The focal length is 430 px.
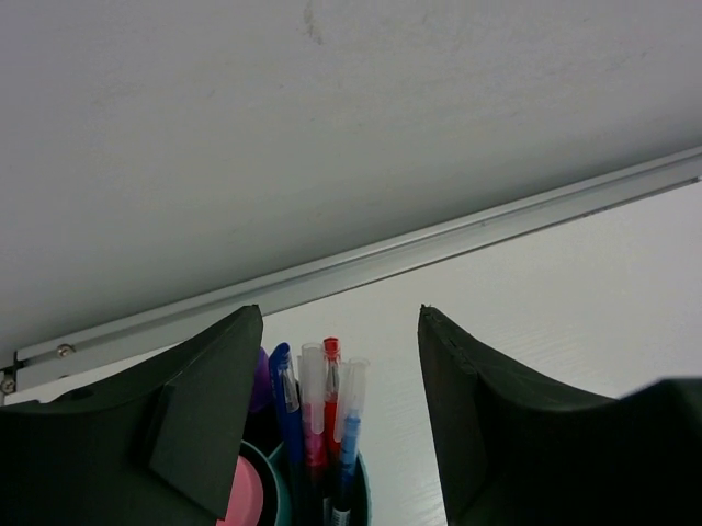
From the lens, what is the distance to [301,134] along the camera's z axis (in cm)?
32.2

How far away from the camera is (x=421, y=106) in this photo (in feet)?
1.131

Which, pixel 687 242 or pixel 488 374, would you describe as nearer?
pixel 488 374

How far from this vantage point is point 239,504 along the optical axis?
16.7 centimetres

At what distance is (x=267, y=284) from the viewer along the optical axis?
16.27 inches

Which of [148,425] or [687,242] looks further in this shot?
[687,242]

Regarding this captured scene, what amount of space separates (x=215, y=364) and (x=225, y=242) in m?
0.299

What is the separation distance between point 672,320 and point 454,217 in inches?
8.98

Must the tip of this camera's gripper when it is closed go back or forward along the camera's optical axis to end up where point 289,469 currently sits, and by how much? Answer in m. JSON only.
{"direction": "forward", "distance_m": 0.082}

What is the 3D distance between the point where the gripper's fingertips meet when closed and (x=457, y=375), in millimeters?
62

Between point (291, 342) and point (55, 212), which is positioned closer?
point (55, 212)

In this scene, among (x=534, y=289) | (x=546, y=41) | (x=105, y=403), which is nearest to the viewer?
(x=105, y=403)

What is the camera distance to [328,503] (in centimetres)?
23.4

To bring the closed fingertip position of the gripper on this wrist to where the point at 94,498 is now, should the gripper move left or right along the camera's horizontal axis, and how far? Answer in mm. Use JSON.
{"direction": "left", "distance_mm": 31}

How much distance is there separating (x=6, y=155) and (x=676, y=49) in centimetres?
54.5

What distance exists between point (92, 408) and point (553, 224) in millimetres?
463

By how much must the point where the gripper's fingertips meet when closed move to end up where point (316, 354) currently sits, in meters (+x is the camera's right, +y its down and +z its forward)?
(-0.013, 0.028, 0.069)

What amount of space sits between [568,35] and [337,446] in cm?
35.0

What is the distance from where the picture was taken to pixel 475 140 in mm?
401

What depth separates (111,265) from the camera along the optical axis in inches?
14.15

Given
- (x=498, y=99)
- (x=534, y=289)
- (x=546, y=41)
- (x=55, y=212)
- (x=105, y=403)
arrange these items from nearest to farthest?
(x=105, y=403), (x=55, y=212), (x=546, y=41), (x=498, y=99), (x=534, y=289)

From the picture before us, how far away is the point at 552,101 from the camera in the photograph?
0.395 metres

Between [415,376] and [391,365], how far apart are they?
2.1cm

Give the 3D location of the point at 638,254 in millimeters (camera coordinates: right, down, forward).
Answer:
(282, -8, 424)

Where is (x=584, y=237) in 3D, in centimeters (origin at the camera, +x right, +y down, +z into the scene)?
(23.2, -2.6, 43.3)

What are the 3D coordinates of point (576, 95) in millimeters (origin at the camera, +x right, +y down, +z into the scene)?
(208, -157, 400)

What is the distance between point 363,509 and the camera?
22.2 centimetres
